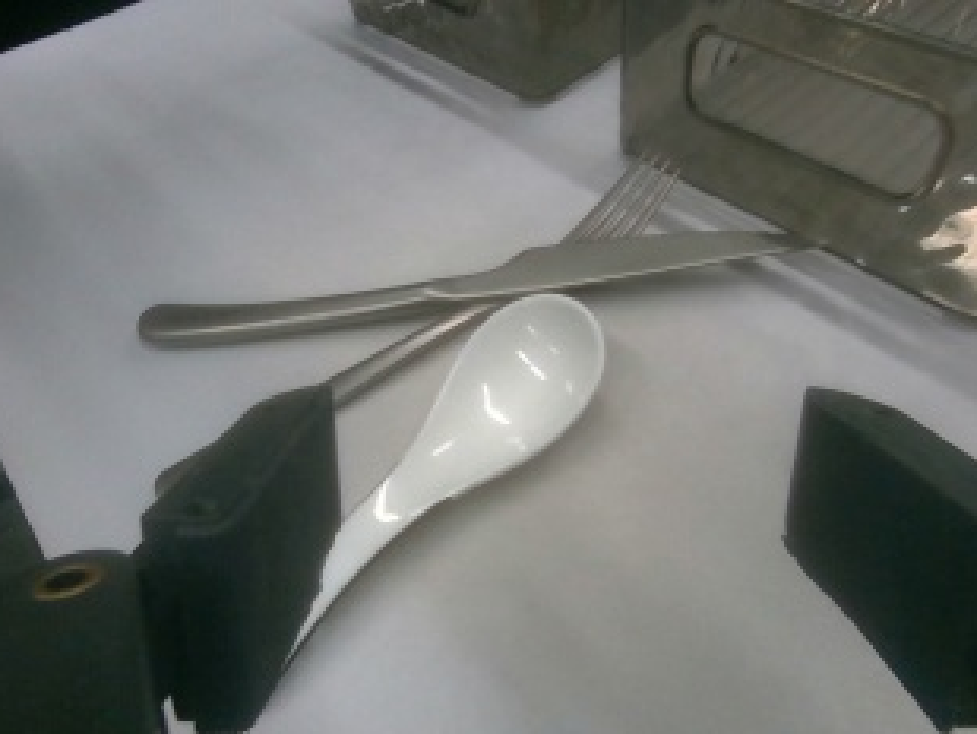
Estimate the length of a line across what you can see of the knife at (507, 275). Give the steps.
Actual span ≈ 21.9 cm
Edges: (140, 332), (778, 234)
Span in the image = √((778 - 140)² + (332 - 234)²) = 645 px
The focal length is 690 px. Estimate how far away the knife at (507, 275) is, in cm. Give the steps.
Depth = focal length × actual span / span in the image = 690 × 21.9 / 645 = 23.4 cm
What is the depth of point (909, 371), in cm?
20.2
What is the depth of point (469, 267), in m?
0.25
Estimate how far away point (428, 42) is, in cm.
33.4
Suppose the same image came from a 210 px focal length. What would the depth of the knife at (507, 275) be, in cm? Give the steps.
Depth = focal length × actual span / span in the image = 210 × 21.9 / 645 = 7.1 cm
